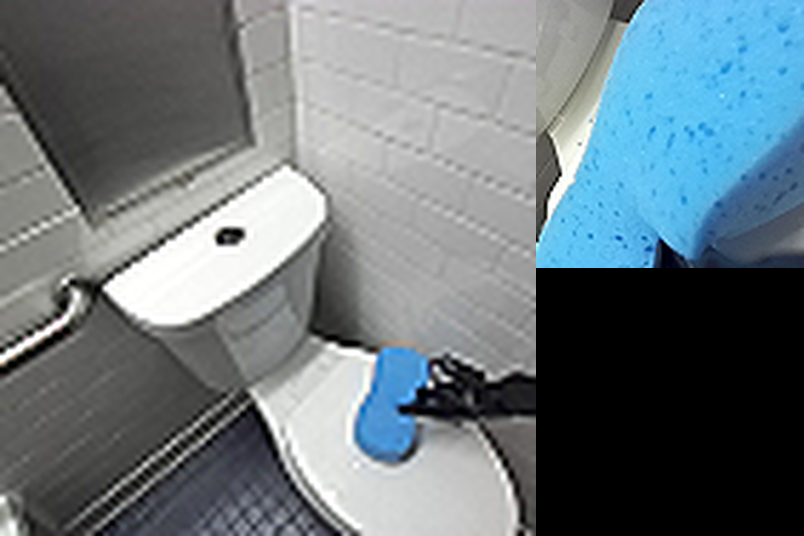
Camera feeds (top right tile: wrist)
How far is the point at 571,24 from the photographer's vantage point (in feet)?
1.068

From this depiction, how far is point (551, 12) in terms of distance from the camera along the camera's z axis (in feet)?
0.999

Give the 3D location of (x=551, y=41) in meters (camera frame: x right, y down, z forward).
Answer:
(-0.161, -0.127, 0.322)

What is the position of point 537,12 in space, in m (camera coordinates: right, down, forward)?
(-0.167, -0.154, 0.295)

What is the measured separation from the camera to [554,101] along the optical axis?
37.5 centimetres

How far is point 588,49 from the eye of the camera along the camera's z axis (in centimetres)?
35.7

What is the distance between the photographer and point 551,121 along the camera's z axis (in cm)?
39.8

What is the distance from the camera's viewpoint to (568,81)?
0.366 m

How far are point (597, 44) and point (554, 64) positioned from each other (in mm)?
70

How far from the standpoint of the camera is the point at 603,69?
0.367 meters

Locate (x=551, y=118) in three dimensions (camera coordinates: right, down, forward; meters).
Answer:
(-0.197, -0.026, 0.393)

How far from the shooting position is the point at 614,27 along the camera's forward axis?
1.216 ft

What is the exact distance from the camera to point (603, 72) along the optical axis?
36.6cm
